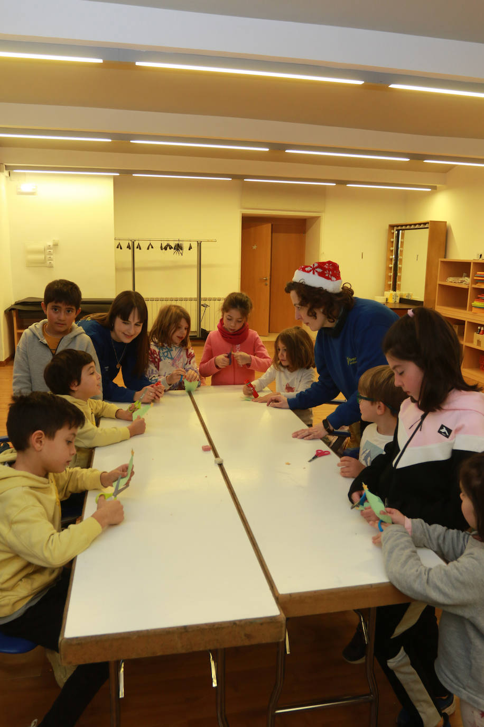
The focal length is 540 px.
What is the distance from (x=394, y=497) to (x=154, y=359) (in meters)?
2.07

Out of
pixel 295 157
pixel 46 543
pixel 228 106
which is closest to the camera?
pixel 46 543

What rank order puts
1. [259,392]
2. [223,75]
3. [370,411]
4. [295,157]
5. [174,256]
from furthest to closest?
1. [174,256]
2. [295,157]
3. [223,75]
4. [259,392]
5. [370,411]

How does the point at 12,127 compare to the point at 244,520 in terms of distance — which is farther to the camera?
the point at 12,127

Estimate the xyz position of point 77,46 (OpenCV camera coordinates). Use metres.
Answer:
(-1.07, -2.06, 3.50)

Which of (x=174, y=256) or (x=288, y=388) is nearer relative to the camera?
(x=288, y=388)

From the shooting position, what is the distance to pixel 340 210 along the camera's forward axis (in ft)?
32.8

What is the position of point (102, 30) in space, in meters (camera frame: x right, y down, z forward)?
(-0.87, -2.08, 3.37)

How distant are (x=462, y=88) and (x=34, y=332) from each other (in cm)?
361

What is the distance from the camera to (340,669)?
6.50 ft

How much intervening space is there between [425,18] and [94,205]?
595 cm

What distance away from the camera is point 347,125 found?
20.4 ft

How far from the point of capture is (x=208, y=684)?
1.89m

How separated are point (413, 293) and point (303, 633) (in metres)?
8.25

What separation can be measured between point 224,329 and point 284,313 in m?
7.43

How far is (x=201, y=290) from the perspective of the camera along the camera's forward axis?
9.73 m

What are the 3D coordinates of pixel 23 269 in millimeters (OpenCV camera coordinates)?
(-3344, -1435, 8242)

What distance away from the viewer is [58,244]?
27.2ft

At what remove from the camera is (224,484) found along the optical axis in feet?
6.11

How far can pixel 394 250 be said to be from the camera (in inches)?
396

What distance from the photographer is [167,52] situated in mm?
3543

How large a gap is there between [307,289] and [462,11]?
2432 mm

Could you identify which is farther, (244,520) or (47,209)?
(47,209)
